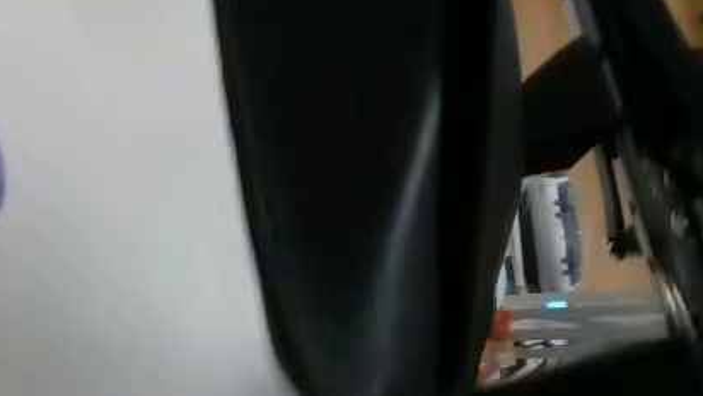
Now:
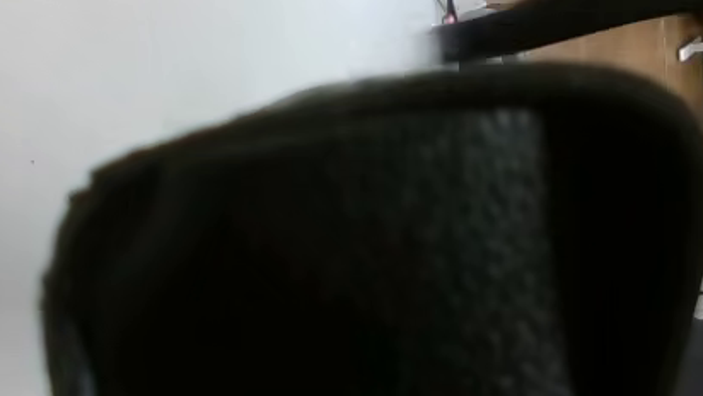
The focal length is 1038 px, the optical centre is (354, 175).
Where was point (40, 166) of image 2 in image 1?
[125, 288]
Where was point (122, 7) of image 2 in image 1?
[204, 152]
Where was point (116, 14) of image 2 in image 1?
[199, 157]
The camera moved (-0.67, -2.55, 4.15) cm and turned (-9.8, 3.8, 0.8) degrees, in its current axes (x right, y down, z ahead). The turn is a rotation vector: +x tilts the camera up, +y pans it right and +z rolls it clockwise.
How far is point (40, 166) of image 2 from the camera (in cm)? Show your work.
In image 1: (125, 288)
Lens distortion: small
Without the rotation = (125, 288) rotated by (9.8, -3.8, -0.8) degrees = (53, 114)
Parallax in y = 114 - 166 = -52 px
Pixels from centre = 114 - 175 = -61 px
Depth = (focal length * move down - pixels from centre * move ahead) / parallax = (1038 * (-2.55) - (-61) * 4.15) / (-52) = (-2646.9 - (-253.15)) / (-52) = -2393.75 / (-52) = 46.0 cm
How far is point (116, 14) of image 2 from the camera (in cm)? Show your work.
In image 1: (199, 157)
Lens distortion: small
Without the rotation = (199, 157) rotated by (9.8, -3.8, -0.8) degrees = (123, -22)
Parallax in y = -22 - 14 = -36 px
Pixels from centre = -22 - 175 = -197 px
Depth = (focal length * move down - pixels from centre * move ahead) / parallax = (1038 * (-2.55) - (-197) * 4.15) / (-36) = (-2646.9 - (-817.55)) / (-36) = -1829.35 / (-36) = 50.8 cm
